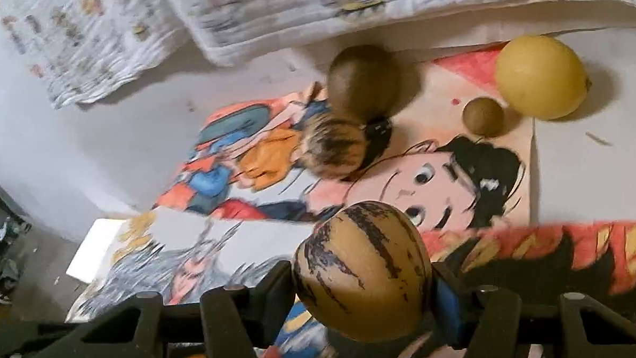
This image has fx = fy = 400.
Q1. What width must the gripper clear to close on the small brown fruit (centimeters)? Reply in plain English.
A1. Side to side, the width of the small brown fruit is about 3.0 centimeters.

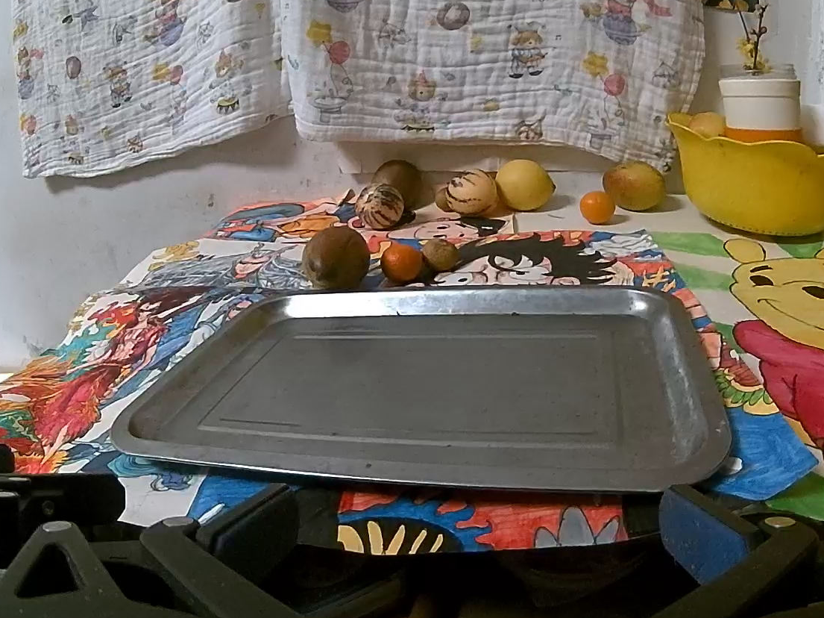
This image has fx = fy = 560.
Q2. What width must the gripper clear to close on the yellow lemon (centimeters)? Reply in plain English.
A2. Side to side, the width of the yellow lemon is about 5.6 centimeters.

